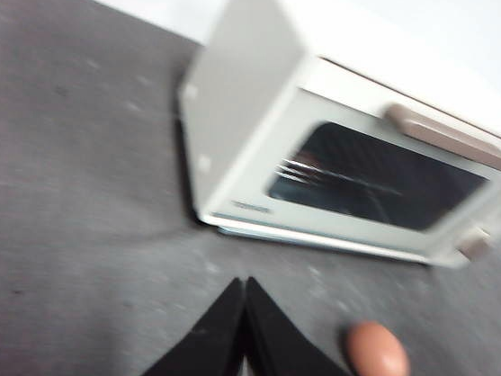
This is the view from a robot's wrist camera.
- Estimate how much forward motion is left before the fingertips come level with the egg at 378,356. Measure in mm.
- 170 millimeters
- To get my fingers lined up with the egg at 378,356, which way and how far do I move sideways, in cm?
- right: 11.1 centimeters
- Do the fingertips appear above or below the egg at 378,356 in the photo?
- above
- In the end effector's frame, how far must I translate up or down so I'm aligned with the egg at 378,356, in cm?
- down: 18.2 centimeters
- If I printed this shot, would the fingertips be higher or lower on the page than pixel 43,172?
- lower
